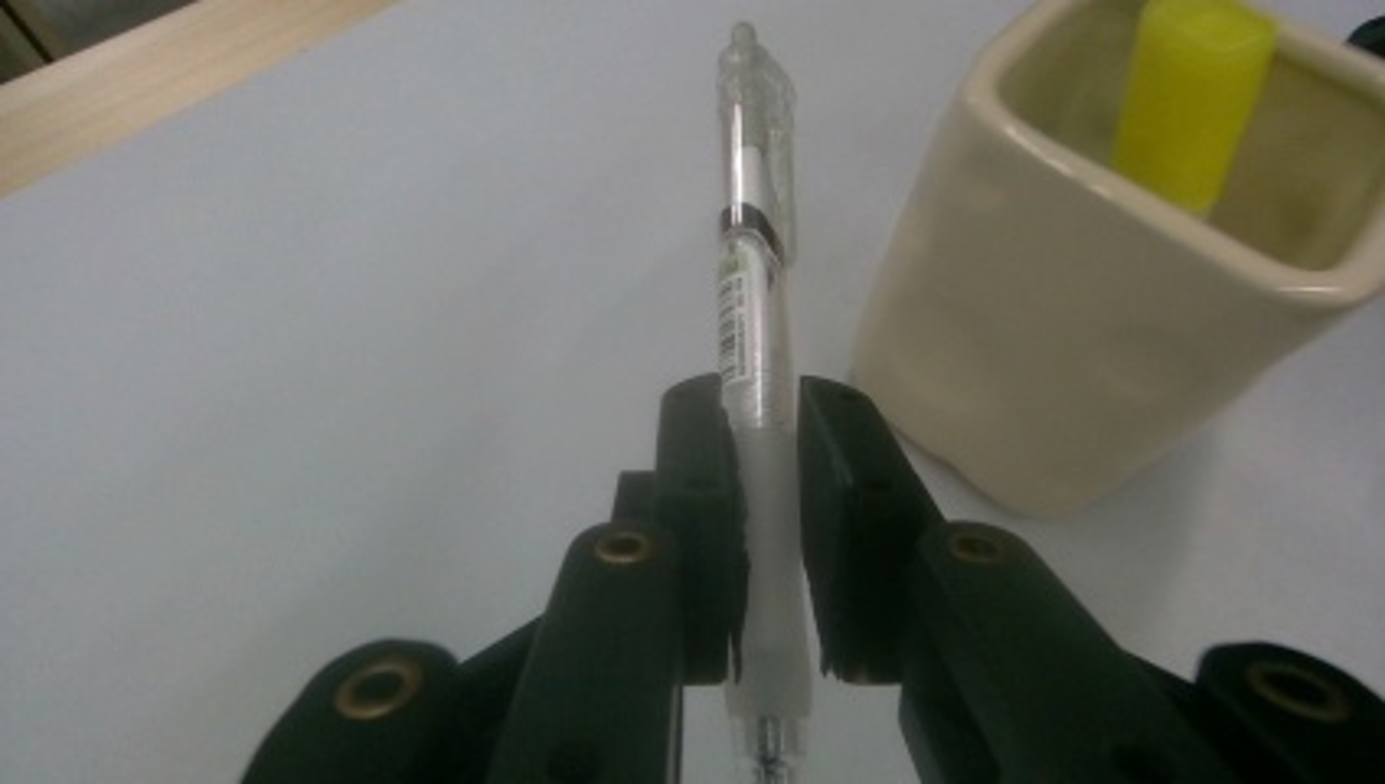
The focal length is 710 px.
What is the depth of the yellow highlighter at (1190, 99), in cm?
14.0
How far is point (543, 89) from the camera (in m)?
0.293
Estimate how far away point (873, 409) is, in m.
0.095
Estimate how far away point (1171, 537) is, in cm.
20.6
